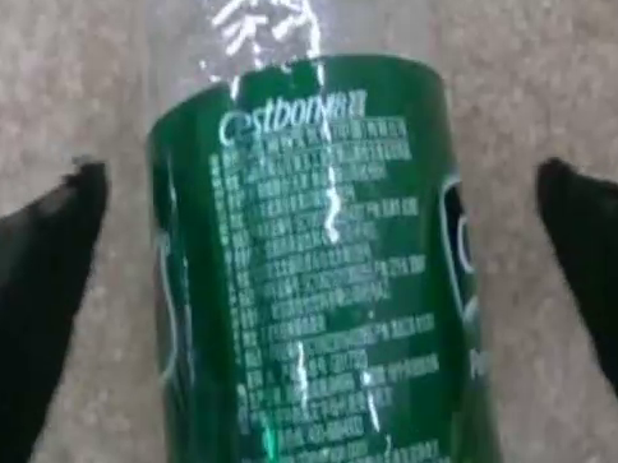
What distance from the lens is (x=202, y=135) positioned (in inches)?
4.12

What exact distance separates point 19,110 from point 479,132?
12.2 cm

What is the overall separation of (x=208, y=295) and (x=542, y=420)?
90 millimetres

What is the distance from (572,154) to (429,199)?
62mm

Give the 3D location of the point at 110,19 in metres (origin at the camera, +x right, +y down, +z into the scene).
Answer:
(-0.054, -0.043, 0.165)

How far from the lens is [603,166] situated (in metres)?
0.150

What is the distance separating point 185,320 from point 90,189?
0.029m

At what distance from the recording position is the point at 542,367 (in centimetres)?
15.1

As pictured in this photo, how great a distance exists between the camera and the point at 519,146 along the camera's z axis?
0.152 metres

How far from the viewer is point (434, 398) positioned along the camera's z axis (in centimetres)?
9.9

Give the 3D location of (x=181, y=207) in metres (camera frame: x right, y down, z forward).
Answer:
(-0.022, -0.003, 0.106)

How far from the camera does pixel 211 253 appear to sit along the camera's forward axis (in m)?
0.102

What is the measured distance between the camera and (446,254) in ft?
0.346

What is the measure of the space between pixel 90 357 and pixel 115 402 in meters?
0.011

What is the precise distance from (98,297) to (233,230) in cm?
7.7

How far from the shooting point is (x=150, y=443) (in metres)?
0.161

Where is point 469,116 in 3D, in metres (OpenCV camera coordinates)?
(0.039, -0.021, 0.153)

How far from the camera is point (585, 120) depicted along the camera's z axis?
0.150 m
